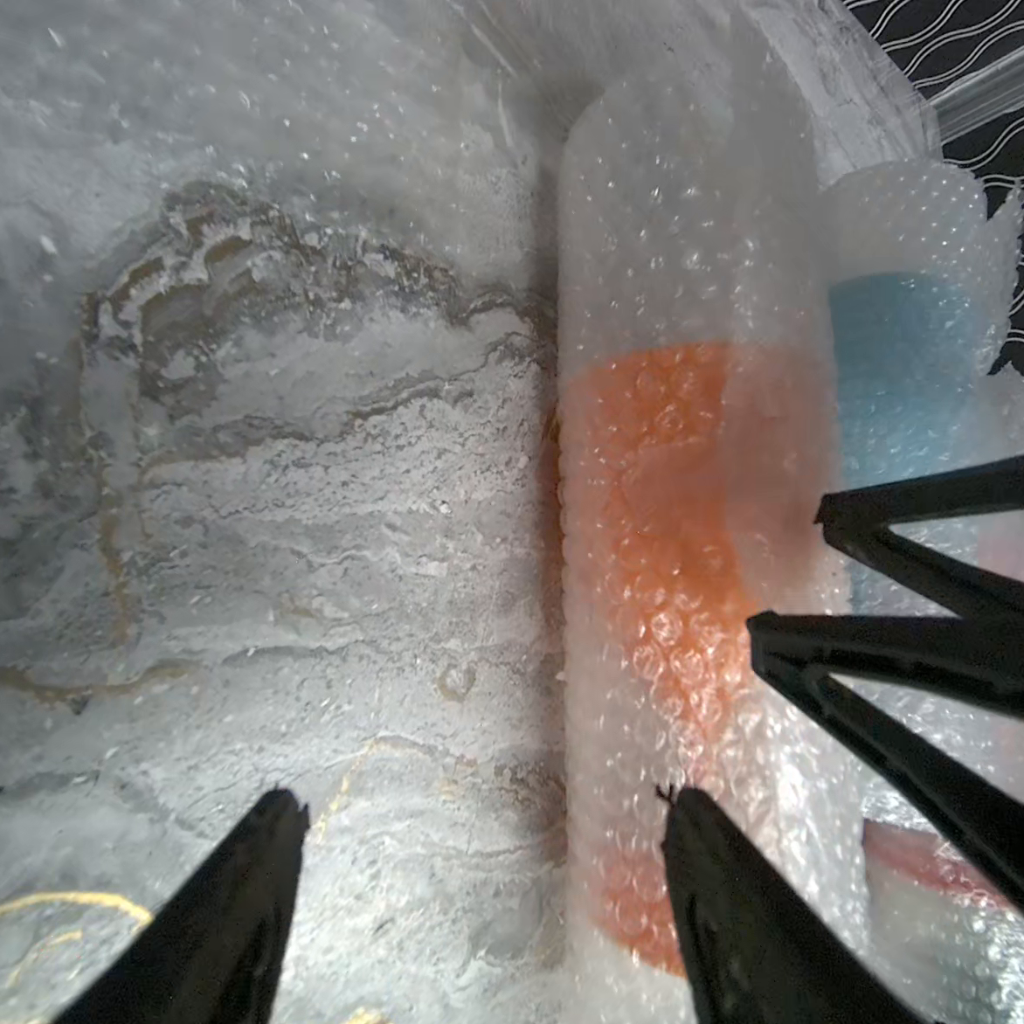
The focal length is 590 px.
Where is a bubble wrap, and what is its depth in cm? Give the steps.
Pixel: (697, 377)
Edge pixels: (565, 540), (818, 537)
Size in pixels = sqrt((818 - 565)^2 + (540 - 537)^2) = 253 px
True size ≈ 8.0 cm
Depth = focal length * true size / size in pixels = 590 * 8.0 / 253 = 18.7 cm
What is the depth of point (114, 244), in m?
0.149
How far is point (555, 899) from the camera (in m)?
0.209
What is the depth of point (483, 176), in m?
0.225
